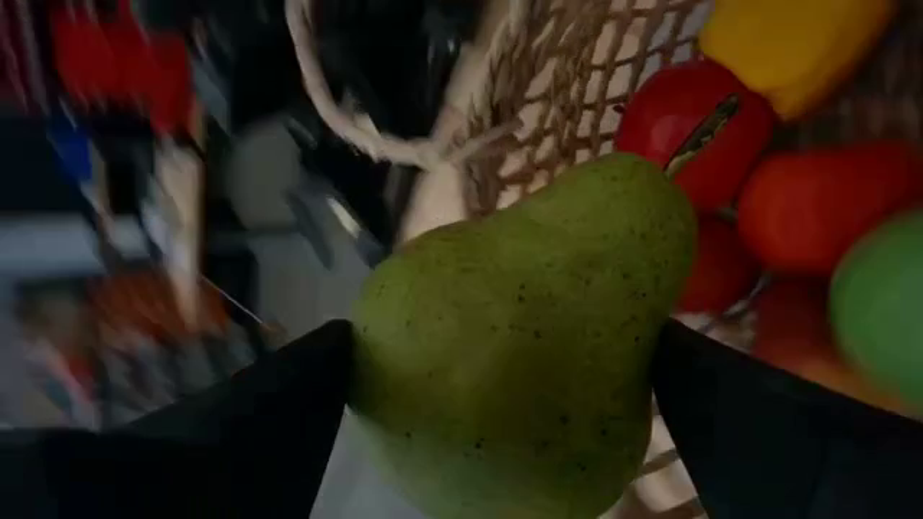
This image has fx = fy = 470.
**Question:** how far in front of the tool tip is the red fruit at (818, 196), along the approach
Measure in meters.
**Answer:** 0.102m in the pointing direction.

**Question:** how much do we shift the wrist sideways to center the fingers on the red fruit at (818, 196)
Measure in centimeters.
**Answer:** Approximately 14.2cm to the right.

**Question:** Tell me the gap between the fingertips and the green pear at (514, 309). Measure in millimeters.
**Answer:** My estimate: 25mm.

